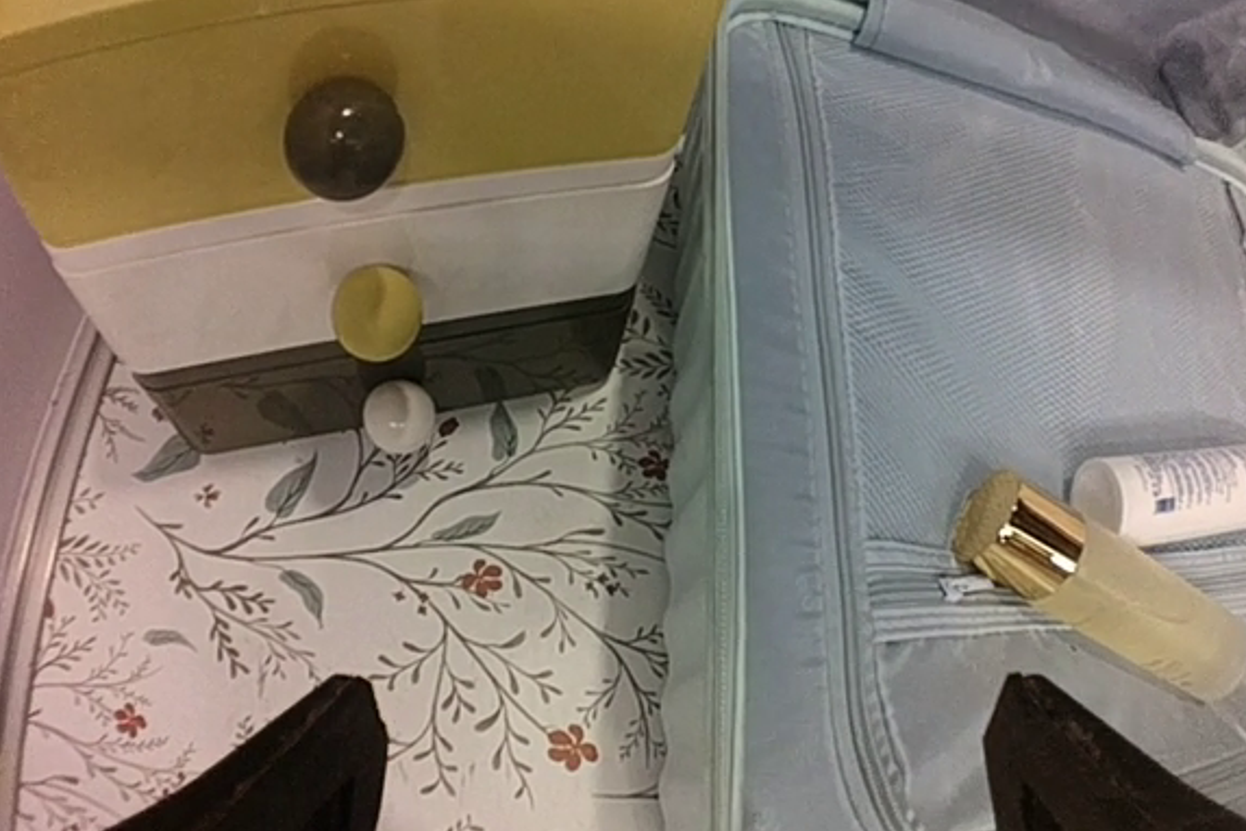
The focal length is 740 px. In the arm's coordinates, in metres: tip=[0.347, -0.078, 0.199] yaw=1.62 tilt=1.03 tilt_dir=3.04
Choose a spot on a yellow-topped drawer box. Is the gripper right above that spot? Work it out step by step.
Yellow-topped drawer box: pixel (344, 101)
Going straight down, the gripper lands at: (566, 751)
Gap right in the image ≈ -0.076 m
Gap up in the image ≈ 0.120 m
Image right, in the arm's axes = (cos(yaw), sin(yaw)) = (cos(1.62), sin(1.62)) = (-0.049, 0.999)
Image up, in the arm's axes = (-sin(yaw), cos(yaw)) = (-0.999, -0.049)
Move = gap right * image right + gap up * image up = -0.076 * (-0.049, 0.999) + 0.120 * (-0.999, -0.049) = (-0.116, -0.082) m
Target = tip + move = (0.347, -0.078) + (-0.116, -0.082) = (0.231, -0.160) m
Length of the move = sqrt((-0.116)^2 + (-0.082)^2) = 0.142 m
Lined up (within 0.02 m)? 0.142 >= 0.02, so no
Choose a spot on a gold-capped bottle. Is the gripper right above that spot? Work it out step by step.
Gold-capped bottle: pixel (1105, 590)
Going straight down, the gripper lands at: (566, 751)
Gap right in the image ≈ 0.199 m
Gap up in the image ≈ 0.047 m
Image right, in the arm's axes = (cos(yaw), sin(yaw)) = (cos(1.62), sin(1.62)) = (-0.049, 0.999)
Image up, in the arm's axes = (-sin(yaw), cos(yaw)) = (-0.999, -0.049)
Move = gap right * image right + gap up * image up = 0.199 * (-0.049, 0.999) + 0.047 * (-0.999, -0.049) = (-0.057, 0.196) m
Target = tip + move = (0.347, -0.078) + (-0.057, 0.196) = (0.290, 0.118) m
Length of the move = sqrt((-0.057)^2 + 0.196^2) = 0.204 m
Lined up (within 0.02 m)? 0.204 >= 0.02, so no
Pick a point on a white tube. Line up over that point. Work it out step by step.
White tube: pixel (1192, 488)
Going straight down, the gripper lands at: (566, 751)
Gap right in the image ≈ 0.265 m
Gap up in the image ≈ 0.090 m
Image right, in the arm's axes = (cos(yaw), sin(yaw)) = (cos(1.62), sin(1.62)) = (-0.049, 0.999)
Image up, in the arm's axes = (-sin(yaw), cos(yaw)) = (-0.999, -0.049)
Move = gap right * image right + gap up * image up = 0.265 * (-0.049, 0.999) + 0.090 * (-0.999, -0.049) = (-0.103, 0.260) m
Target = tip + move = (0.347, -0.078) + (-0.103, 0.260) = (0.244, 0.182) m
Length of the move = sqrt((-0.103)^2 + 0.260^2) = 0.280 m
Lined up before the move (within 0.02 m)? 0.280 >= 0.02, so no
